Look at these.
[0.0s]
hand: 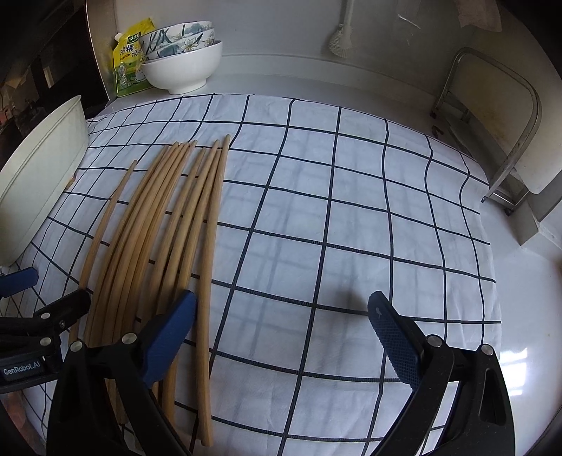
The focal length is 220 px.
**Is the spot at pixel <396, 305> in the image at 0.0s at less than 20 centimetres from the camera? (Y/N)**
Y.

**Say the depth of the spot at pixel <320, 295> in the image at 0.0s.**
11.8 centimetres.

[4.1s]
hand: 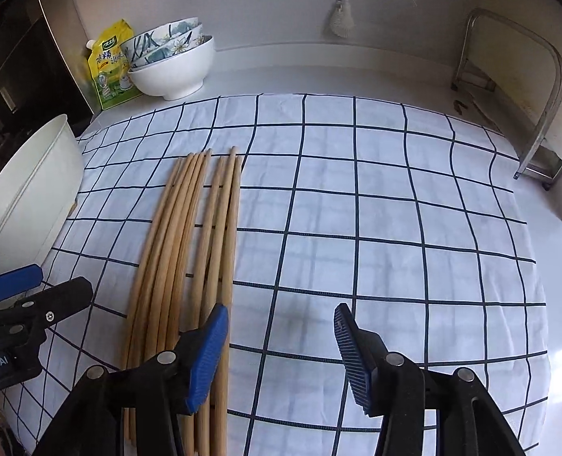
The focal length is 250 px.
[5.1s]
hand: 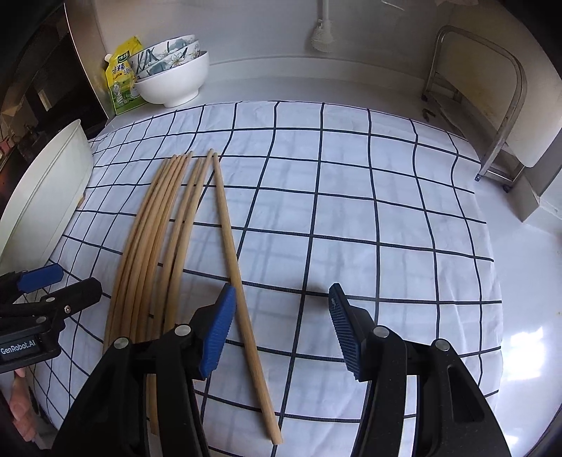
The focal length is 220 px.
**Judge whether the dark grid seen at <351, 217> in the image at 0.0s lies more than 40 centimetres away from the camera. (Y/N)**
N.

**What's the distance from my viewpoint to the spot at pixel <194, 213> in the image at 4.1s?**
18.0 centimetres.

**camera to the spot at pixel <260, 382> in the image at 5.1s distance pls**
10.2 centimetres.

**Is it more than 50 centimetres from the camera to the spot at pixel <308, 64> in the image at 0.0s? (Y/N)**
N.

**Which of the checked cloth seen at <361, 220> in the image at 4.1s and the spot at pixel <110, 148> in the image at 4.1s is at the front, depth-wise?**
The checked cloth seen at <361, 220> in the image at 4.1s.

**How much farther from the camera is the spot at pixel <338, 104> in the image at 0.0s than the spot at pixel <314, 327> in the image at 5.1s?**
12.9 centimetres.

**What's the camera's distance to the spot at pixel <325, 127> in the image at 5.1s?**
18.5 centimetres.

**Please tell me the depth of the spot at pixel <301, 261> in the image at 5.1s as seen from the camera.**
13.8 centimetres.

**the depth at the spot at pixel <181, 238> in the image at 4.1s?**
16.7 centimetres.

